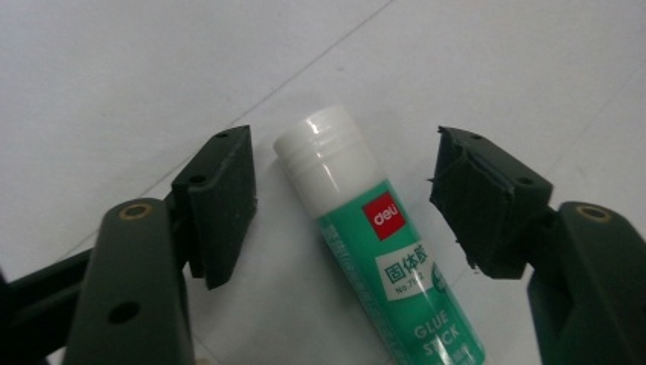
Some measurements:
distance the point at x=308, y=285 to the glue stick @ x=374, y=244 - 31 millimetres
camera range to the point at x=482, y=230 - 77 millimetres
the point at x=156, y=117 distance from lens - 106 millimetres
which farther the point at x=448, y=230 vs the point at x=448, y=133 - The point at x=448, y=230
